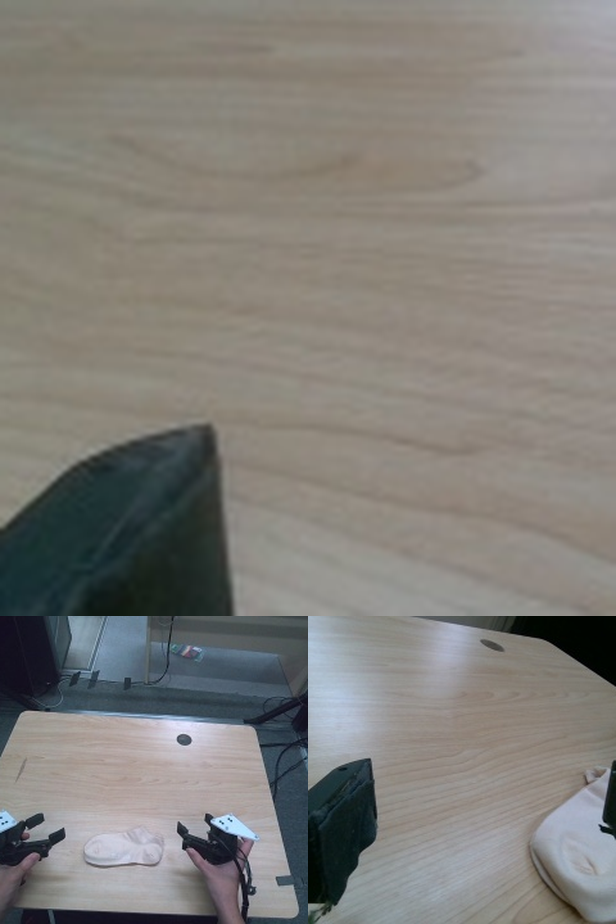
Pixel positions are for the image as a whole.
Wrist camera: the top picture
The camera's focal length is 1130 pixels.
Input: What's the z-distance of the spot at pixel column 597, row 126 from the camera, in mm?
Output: About 305 millimeters from the camera.
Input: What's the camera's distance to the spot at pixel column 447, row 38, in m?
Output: Its depth is about 0.377 meters.
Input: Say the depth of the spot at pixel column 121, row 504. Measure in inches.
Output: Maybe 3.4 inches.
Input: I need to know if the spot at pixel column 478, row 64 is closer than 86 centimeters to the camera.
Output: Yes
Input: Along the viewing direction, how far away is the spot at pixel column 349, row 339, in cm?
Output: Depth: 26.9 centimeters.
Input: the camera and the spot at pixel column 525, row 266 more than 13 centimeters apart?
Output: Yes
